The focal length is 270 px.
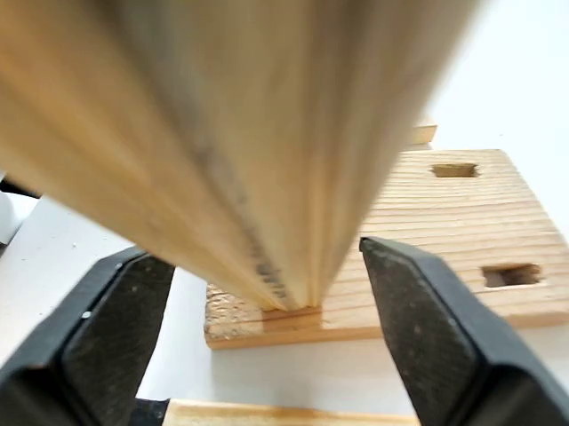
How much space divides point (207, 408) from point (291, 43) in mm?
145

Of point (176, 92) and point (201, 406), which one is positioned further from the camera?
point (201, 406)

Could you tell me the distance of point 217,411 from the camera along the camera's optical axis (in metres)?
0.125

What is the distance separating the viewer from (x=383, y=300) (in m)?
0.083

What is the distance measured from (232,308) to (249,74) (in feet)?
0.443

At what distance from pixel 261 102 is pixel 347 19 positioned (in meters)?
0.013

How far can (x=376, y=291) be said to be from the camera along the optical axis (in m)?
0.089

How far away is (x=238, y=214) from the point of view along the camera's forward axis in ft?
0.170

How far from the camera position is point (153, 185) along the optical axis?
1.71 inches

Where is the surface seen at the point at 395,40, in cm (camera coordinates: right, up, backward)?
(1.4, 2.3, -3.2)

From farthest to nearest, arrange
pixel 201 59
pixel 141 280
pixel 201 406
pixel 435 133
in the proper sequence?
1. pixel 435 133
2. pixel 201 406
3. pixel 141 280
4. pixel 201 59

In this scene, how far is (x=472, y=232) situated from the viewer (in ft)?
0.564

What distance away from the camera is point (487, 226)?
174mm

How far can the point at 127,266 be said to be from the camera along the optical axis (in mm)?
68

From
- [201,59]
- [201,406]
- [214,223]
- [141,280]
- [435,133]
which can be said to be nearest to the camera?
[201,59]

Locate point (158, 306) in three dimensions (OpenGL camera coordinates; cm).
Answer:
(-3.6, -2.4, -8.2)

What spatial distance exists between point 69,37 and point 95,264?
0.055 meters

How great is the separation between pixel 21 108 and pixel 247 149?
0.030 m

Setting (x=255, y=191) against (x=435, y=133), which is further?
(x=435, y=133)

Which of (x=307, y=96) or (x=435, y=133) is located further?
(x=435, y=133)

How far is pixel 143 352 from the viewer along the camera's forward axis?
0.245ft

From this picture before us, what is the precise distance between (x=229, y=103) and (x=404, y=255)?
0.060m

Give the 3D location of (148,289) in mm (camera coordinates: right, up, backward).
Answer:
(-37, -17, -77)
